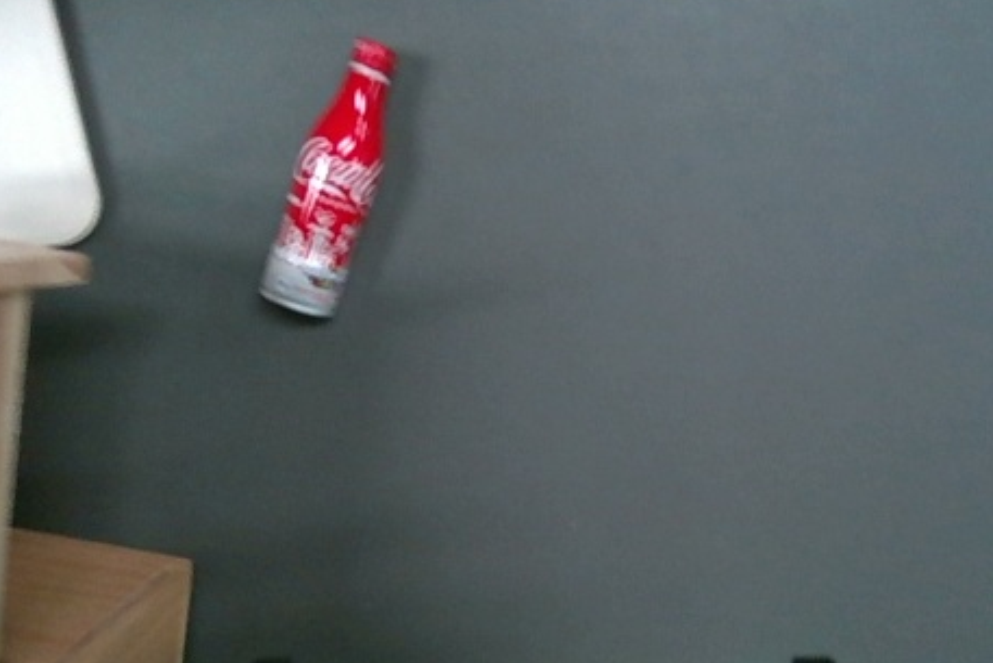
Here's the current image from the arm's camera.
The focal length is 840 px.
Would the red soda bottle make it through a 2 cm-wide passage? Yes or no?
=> no
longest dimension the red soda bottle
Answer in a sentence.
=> The longest visible dimension of the red soda bottle is 19.5 cm.
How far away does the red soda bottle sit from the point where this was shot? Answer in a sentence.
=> Measured from the camera, the red soda bottle is 58.0 cm away.
